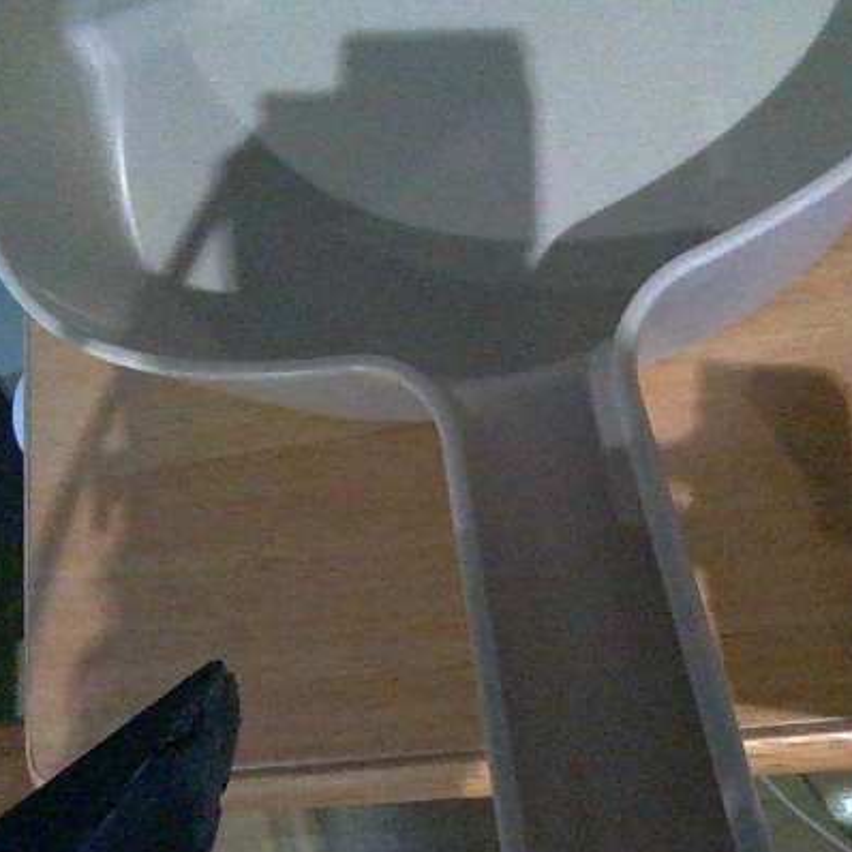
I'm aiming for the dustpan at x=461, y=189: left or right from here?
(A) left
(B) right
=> A
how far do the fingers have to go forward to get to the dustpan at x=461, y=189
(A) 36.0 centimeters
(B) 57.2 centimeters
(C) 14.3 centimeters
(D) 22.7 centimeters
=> C
